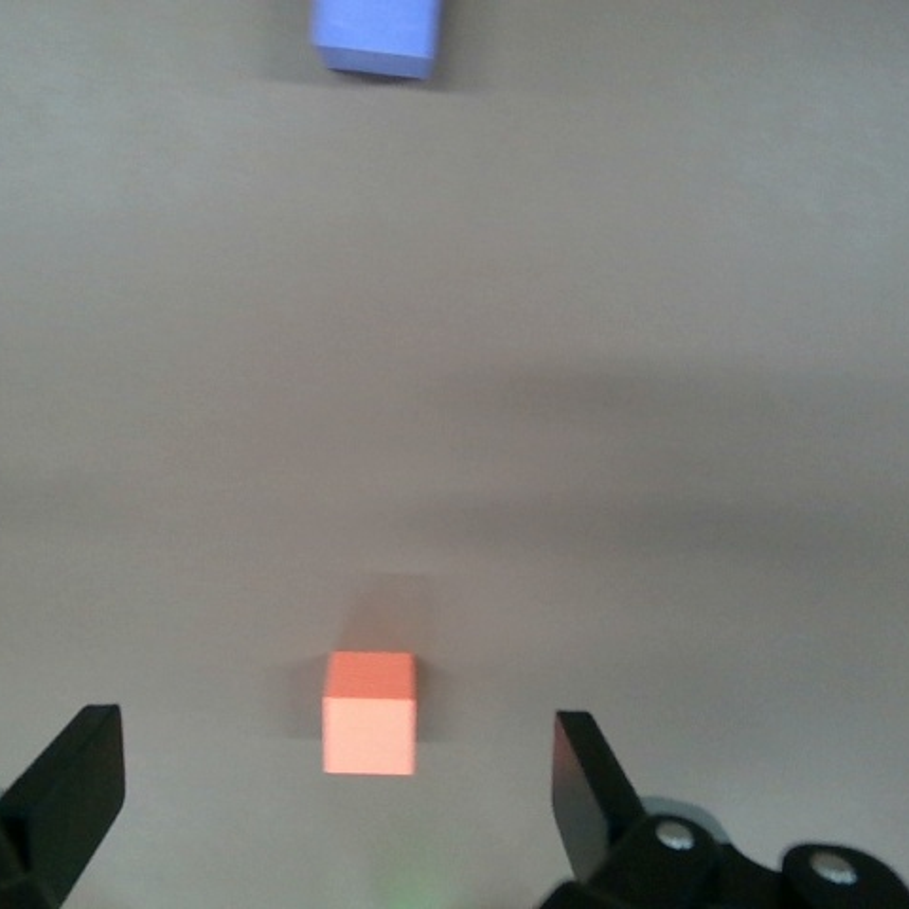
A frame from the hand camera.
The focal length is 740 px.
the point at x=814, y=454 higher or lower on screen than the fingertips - higher
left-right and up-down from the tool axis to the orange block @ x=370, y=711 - left: 0.2 cm; down: 15.2 cm
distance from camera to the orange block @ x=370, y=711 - 50.1 cm
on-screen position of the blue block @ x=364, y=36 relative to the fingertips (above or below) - above
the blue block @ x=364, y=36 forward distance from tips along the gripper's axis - 23.9 cm
